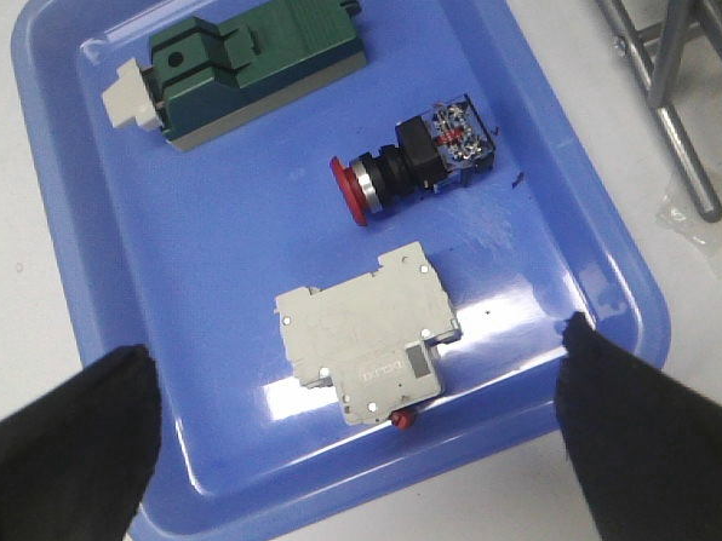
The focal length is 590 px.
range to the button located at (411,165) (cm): 28.1
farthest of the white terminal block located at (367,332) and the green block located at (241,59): green block
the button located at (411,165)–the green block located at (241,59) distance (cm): 10.9
